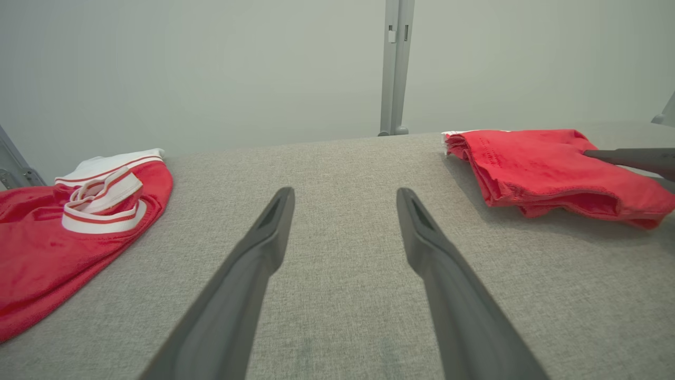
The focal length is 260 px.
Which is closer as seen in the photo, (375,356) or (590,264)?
(375,356)

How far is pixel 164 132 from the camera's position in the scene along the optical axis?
668 mm

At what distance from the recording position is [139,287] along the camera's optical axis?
195 millimetres

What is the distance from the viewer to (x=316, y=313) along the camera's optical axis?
173mm

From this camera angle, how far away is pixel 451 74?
2.264 feet

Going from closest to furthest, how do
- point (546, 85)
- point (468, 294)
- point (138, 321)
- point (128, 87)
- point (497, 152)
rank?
1. point (468, 294)
2. point (138, 321)
3. point (497, 152)
4. point (128, 87)
5. point (546, 85)

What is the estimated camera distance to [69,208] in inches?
8.75

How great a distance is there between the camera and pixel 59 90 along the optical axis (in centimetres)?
57.7

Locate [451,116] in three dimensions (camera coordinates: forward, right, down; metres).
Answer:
(0.758, 0.337, -0.193)

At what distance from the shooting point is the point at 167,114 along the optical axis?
0.646m

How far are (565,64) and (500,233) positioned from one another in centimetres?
79.5

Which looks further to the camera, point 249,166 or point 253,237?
point 249,166

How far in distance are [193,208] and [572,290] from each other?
1.106 feet

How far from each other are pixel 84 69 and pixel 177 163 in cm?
46.4

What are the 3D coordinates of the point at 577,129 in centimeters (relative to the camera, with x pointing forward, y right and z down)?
(41.7, 40.1, -8.8)

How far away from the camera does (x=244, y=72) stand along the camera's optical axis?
0.617m

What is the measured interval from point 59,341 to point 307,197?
0.704 ft

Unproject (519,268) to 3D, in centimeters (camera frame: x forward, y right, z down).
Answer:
(19.3, 13.8, 6.6)

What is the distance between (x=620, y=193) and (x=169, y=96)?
2.599 ft

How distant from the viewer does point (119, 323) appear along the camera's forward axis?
0.173 metres

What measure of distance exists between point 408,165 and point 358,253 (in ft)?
0.500

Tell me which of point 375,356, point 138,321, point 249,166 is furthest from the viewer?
point 249,166

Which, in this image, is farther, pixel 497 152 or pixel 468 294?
pixel 497 152
